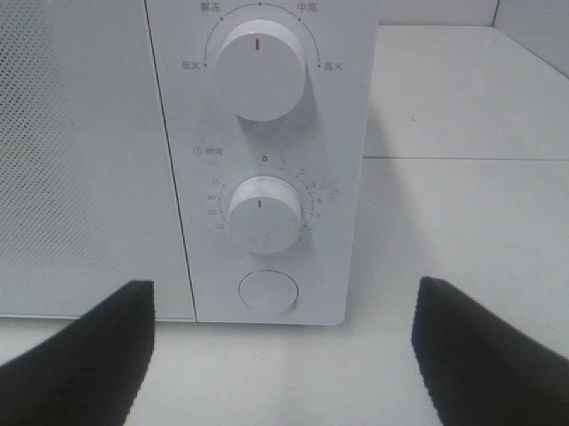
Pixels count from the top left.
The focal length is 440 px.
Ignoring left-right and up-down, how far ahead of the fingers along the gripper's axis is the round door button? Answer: approximately 12.4 centimeters
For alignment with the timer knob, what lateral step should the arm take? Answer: 0.8 centimeters to the left
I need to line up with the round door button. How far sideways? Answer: 0.7 centimeters to the left
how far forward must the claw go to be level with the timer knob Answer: approximately 9.7 centimeters
